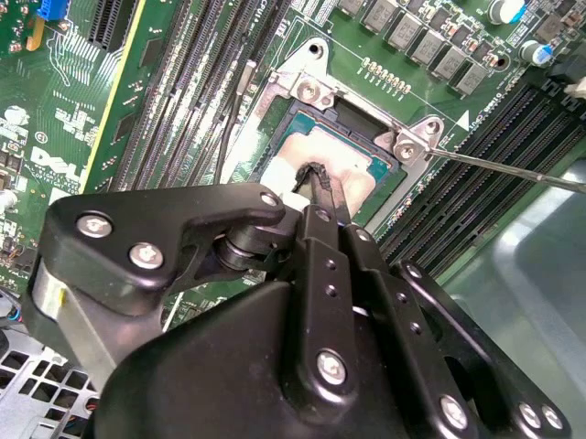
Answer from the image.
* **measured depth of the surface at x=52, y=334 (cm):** 7.7
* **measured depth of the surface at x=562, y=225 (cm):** 15.3
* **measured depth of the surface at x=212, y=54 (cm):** 13.4
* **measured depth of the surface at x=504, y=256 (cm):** 17.0
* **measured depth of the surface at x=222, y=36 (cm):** 13.1
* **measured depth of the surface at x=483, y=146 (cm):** 15.1
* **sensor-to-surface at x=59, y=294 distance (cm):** 7.1
